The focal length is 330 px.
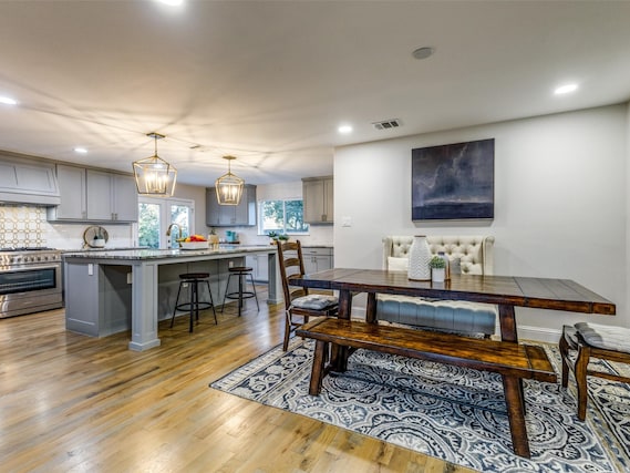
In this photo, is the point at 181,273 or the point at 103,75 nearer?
the point at 103,75

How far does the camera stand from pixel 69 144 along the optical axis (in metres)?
4.33

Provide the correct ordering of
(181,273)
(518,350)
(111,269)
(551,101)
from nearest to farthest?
1. (518,350)
2. (551,101)
3. (111,269)
4. (181,273)

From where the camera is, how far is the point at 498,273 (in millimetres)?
3589

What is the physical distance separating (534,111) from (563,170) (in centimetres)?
66

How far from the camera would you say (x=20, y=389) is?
7.71ft

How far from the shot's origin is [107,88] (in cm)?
266

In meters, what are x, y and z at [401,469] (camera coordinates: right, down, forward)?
(0.41, 1.10, 1.54)

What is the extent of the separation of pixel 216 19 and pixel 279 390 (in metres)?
2.38

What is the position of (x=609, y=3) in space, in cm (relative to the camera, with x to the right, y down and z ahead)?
(156, -123, 171)

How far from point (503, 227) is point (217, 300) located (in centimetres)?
392

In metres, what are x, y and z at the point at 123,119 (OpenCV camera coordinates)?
(-1.96, -1.20, 3.36)

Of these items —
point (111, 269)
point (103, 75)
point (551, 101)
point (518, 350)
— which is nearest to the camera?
point (518, 350)

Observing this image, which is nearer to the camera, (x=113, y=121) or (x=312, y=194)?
(x=113, y=121)

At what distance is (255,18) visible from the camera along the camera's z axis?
183 cm

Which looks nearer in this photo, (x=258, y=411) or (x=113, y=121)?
(x=258, y=411)

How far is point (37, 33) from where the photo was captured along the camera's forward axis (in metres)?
1.95

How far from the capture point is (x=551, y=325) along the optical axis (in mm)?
3350

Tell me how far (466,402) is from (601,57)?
8.30ft

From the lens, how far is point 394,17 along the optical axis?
1812 mm

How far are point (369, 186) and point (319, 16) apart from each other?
269 centimetres

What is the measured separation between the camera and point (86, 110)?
314cm

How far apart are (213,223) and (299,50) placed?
6454mm
